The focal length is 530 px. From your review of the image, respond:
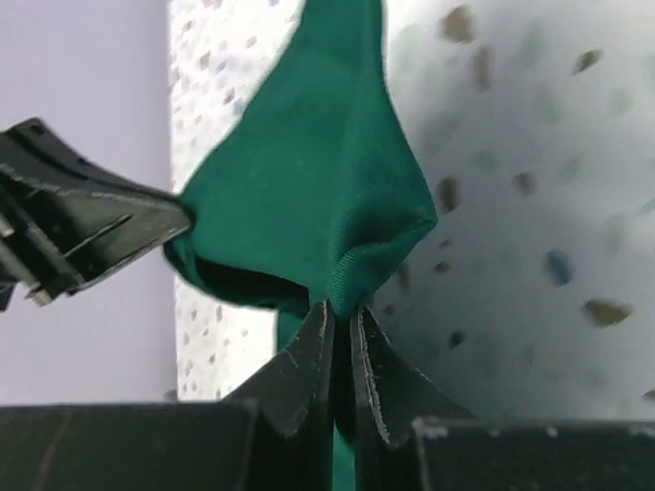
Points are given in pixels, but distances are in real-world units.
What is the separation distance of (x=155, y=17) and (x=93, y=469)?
73.4 cm

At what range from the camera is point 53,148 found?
314 mm

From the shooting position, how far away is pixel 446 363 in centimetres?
28.6

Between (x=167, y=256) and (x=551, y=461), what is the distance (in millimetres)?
312

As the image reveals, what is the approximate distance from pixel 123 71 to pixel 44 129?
396 millimetres

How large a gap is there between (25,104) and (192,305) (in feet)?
1.035

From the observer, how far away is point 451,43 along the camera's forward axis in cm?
25.2

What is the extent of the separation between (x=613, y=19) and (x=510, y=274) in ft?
0.368

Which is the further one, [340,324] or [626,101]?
[626,101]

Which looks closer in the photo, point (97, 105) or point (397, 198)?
point (397, 198)

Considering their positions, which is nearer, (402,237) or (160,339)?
(402,237)

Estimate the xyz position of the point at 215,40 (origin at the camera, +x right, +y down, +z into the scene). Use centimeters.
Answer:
(-11.0, -20.0, 51.5)

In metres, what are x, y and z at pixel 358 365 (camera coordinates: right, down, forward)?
(0.006, 0.022, 0.096)

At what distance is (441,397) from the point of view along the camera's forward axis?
0.081 m

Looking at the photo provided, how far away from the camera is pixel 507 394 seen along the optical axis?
0.250 meters

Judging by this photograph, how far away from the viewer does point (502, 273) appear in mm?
244

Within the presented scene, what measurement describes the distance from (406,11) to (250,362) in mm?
384

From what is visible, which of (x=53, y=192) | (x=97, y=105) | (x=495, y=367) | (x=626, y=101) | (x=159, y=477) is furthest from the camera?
(x=97, y=105)

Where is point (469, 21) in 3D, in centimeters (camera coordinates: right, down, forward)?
(6.6, -10.4, 24.2)

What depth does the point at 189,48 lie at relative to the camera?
581 millimetres

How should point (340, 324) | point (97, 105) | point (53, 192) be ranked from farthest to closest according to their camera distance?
1. point (97, 105)
2. point (53, 192)
3. point (340, 324)

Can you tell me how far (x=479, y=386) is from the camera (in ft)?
0.871

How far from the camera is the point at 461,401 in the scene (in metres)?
0.279
